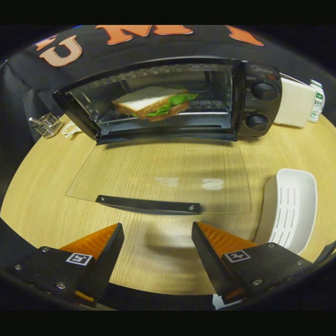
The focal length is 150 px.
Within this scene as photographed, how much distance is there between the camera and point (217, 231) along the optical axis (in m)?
0.122

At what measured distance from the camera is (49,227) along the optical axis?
0.232 metres

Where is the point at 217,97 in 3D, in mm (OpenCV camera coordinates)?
(127, -203, 323)

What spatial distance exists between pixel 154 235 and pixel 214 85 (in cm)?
42.0

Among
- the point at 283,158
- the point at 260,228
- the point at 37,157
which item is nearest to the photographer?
the point at 260,228

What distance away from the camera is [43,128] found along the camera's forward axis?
418 mm

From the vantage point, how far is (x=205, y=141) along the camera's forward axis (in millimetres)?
288

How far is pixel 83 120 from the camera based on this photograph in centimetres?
25.4

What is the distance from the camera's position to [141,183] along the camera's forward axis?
260mm

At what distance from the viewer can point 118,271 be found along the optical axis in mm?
171

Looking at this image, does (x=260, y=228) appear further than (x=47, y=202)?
No

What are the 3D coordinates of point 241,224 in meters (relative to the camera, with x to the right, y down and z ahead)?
(0.111, 0.096, 0.191)

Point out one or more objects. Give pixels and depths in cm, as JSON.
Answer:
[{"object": "toaster oven", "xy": [175, 101], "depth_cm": 22.2}]

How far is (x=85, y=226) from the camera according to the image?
229 mm

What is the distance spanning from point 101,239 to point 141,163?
0.196 m

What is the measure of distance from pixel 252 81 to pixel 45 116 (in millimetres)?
684

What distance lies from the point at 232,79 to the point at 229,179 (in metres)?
0.181

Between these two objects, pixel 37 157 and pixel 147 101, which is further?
pixel 37 157
